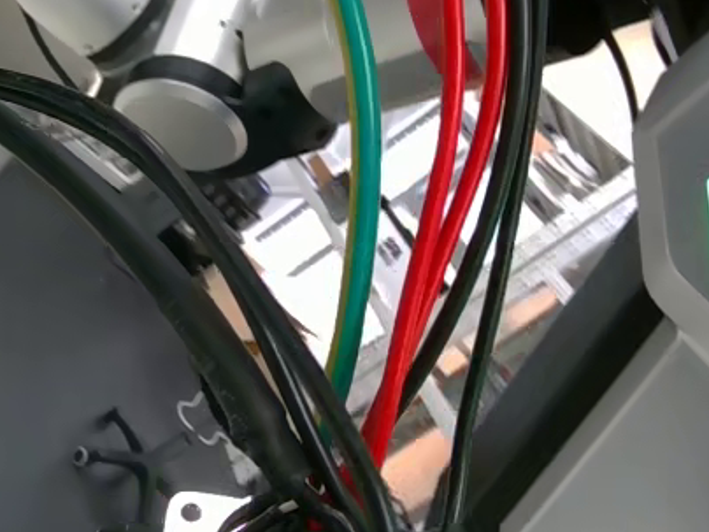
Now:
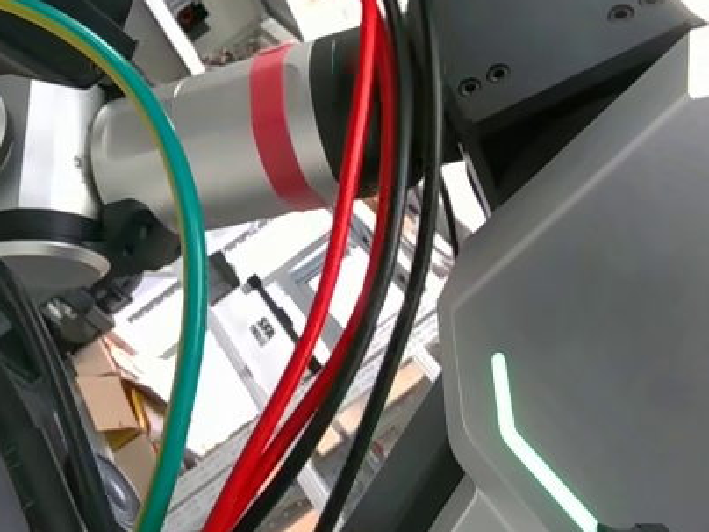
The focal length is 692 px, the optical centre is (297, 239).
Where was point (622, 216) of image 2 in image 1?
out of view
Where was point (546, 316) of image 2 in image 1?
out of view
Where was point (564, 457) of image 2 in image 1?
out of view
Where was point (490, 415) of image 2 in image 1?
[702, 245]
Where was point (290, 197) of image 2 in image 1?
[441, 61]
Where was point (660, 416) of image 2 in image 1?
out of view
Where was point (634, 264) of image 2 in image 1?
out of view
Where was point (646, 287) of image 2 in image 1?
out of view
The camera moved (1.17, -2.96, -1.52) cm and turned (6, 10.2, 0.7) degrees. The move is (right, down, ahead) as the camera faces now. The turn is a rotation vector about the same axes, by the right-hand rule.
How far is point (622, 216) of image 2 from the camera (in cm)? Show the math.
In image 1: out of view, so can't triangulate
Depth by eye ≈ 18.0 cm
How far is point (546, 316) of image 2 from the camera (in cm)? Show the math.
In image 1: out of view, so can't triangulate
Depth by eye ≈ 18.4 cm
